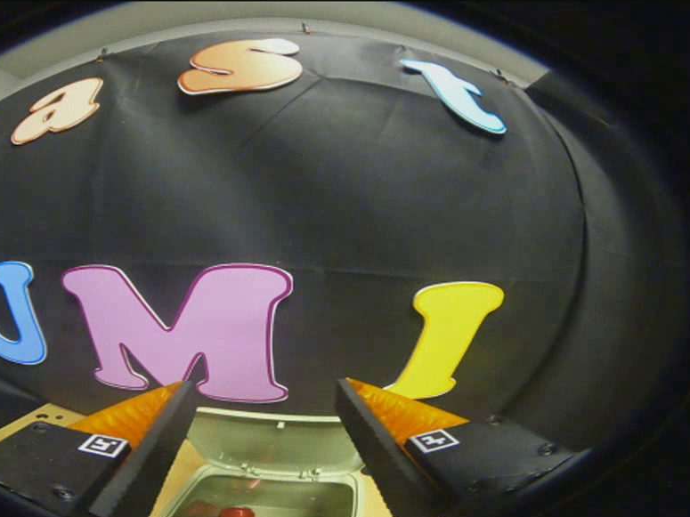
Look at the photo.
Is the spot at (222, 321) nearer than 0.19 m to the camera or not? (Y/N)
N
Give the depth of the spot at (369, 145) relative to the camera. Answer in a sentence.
From the viewpoint of this photo, the spot at (369, 145) is 369 mm away.
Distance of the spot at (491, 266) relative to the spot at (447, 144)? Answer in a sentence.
The distance from the spot at (447, 144) to the spot at (491, 266) is 231 mm.
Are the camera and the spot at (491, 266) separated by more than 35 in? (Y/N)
N
